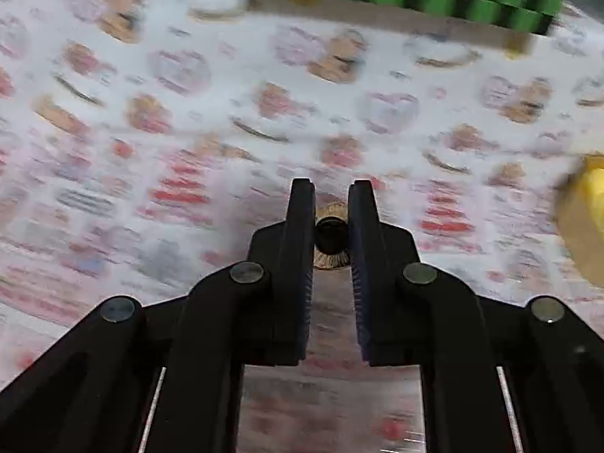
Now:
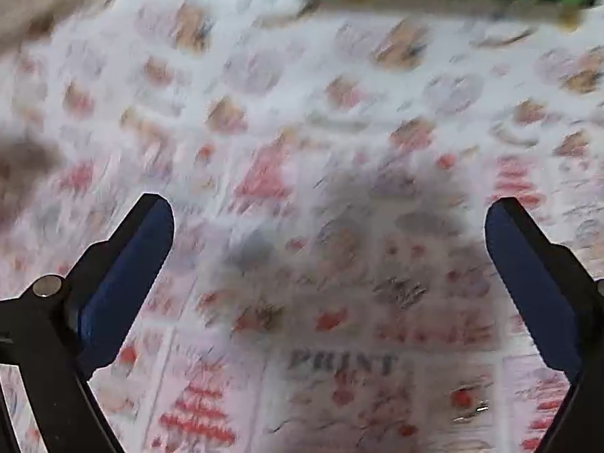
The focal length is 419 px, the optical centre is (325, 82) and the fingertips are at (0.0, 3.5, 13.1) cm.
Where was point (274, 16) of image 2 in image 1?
[210, 12]
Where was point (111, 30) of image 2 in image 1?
[39, 7]
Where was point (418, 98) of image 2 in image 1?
[350, 114]
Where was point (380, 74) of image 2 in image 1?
[314, 84]
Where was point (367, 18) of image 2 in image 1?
[306, 24]
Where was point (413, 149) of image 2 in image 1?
[341, 167]
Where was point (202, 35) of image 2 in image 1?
[133, 23]
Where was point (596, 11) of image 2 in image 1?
[545, 40]
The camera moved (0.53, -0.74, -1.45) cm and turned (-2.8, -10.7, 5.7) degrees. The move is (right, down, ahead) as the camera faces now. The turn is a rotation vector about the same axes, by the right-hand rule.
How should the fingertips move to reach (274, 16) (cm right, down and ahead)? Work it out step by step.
In image 1: (210, 12)
Lens distortion: too large to triangulate
Estimated depth ≈ 24.7 cm
Right of the camera = (x - centre x) · depth / focal length = (274 - 325) · 24.7 / 419 = -3.0 cm
Down from the camera = (y - centre y) · depth / focal length = (16 - 82) · 24.7 / 419 = -3.9 cm
Offset = (right, down, depth) - fingertips = (-3.0, -3.9, 24.7) - (0.0, 3.5, 13.1) = (-3.0, -7.4, 11.6) cm
Would the fingertips close on that exact spot? no
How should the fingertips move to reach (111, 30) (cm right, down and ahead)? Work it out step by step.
In image 1: (39, 7)
Lens distortion: too large to triangulate
Estimated depth ≈ 26.2 cm
Right of the camera ≈ -14.8 cm
Down from the camera ≈ -3.6 cm
Offset = (right, down, depth) - fingertips = (-14.8, -3.6, 26.2) - (0.0, 3.5, 13.1) = (-14.8, -7.1, 13.1) cm
Would the fingertips close on that exact spot? no
